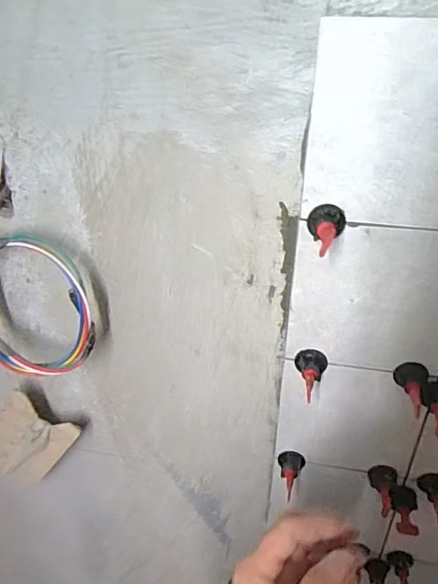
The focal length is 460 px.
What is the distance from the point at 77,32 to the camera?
1.260 feet

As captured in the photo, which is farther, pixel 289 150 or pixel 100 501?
pixel 100 501

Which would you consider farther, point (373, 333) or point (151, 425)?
point (151, 425)

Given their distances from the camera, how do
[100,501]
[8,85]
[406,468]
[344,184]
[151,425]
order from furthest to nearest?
1. [100,501]
2. [151,425]
3. [406,468]
4. [8,85]
5. [344,184]

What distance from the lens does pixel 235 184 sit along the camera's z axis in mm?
415

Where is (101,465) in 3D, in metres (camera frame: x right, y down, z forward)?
(-0.166, 0.245, 0.651)

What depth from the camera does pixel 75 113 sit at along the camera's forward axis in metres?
0.416

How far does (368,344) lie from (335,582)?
209mm

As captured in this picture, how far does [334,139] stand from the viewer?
35.7 centimetres

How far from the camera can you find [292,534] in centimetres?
34.4

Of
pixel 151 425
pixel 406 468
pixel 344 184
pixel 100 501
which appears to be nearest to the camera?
pixel 344 184

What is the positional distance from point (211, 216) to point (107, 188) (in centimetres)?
10.4

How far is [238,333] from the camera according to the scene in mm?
499

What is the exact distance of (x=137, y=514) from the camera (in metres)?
0.729

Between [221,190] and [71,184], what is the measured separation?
149 mm

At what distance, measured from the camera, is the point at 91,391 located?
0.587 metres

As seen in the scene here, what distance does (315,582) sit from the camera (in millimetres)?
316

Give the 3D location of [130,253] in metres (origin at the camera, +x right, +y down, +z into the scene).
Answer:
(-0.091, -0.039, 0.474)

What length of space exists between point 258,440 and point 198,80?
1.349ft

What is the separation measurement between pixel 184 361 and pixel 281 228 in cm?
20.3

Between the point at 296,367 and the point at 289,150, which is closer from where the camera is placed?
the point at 289,150

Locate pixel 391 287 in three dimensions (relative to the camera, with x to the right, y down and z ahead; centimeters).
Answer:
(15.3, -0.4, 41.0)

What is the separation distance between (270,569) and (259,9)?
411 mm
